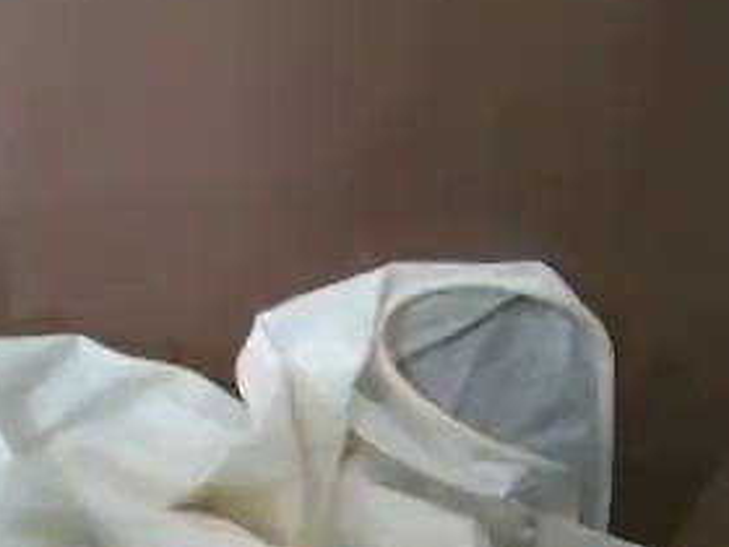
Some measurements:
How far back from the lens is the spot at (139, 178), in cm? 12.0 cm
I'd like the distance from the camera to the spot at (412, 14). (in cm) 12.1 cm
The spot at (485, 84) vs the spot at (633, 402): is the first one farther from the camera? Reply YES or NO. NO
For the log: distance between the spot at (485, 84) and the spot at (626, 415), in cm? 5.9 cm
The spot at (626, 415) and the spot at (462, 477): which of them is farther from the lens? the spot at (626, 415)
